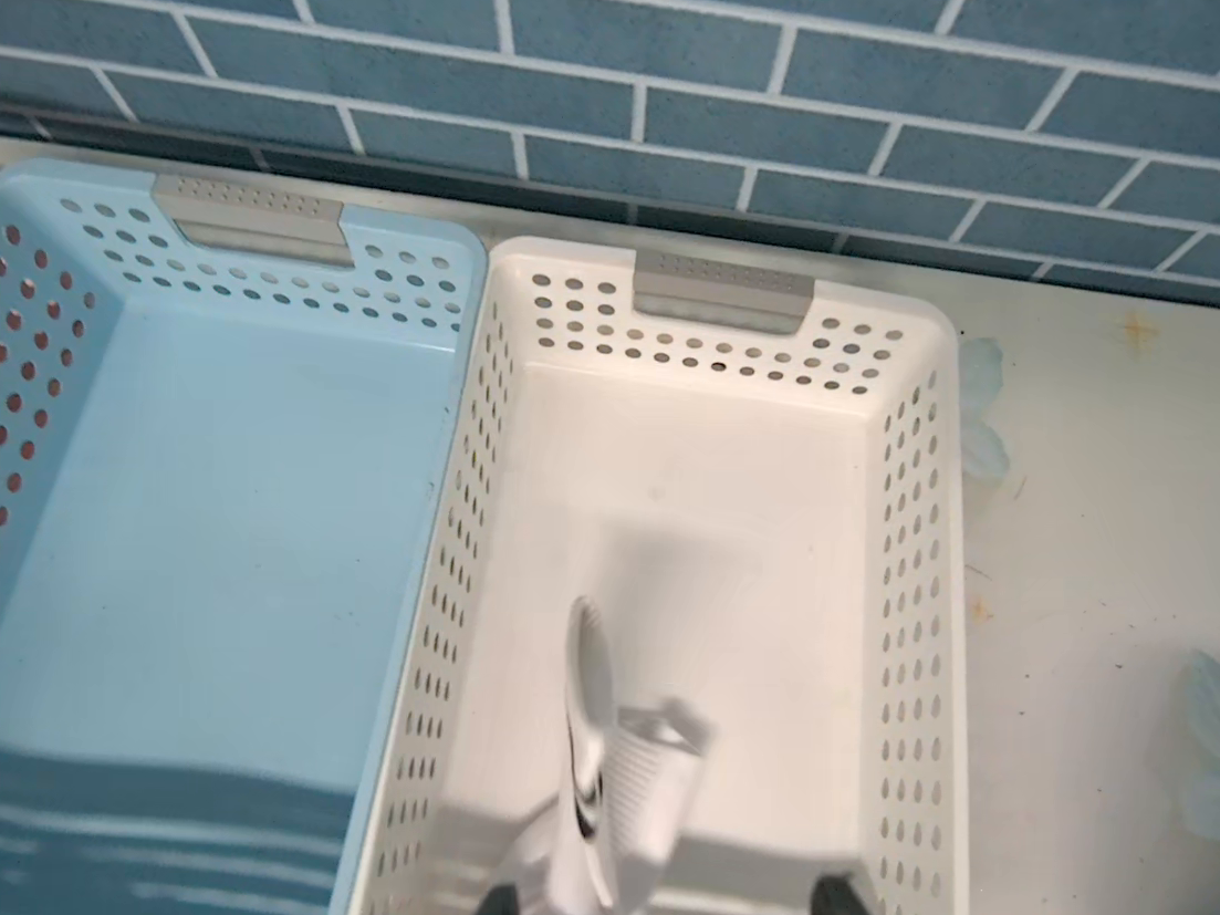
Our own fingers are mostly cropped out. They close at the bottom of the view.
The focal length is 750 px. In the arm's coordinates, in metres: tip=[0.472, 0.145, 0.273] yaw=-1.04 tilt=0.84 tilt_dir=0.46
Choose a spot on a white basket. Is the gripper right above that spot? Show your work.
White basket: pixel (708, 472)
Going straight down, the gripper lands at: (603, 832)
Error right in the image: about 0.051 m
Error up in the image: about 0.162 m
Image right, in the arm's axes = (cos(yaw), sin(yaw)) = (cos(-1.04), sin(-1.04)) = (0.506, -0.862)
Image up, in the arm's axes = (-sin(yaw), cos(yaw)) = (0.862, 0.506)
Move = error right * image right + error up * image up = 0.051 * (0.506, -0.862) + 0.162 * (0.862, 0.506) = (0.165, 0.038) m
New position = tip + move = (0.472, 0.145) + (0.165, 0.038) = (0.637, 0.183) m
Distance to move = sqrt(0.165^2 + 0.038^2) = 0.169 m
Lined up (within 0.02 m)? 0.169 >= 0.02, so no
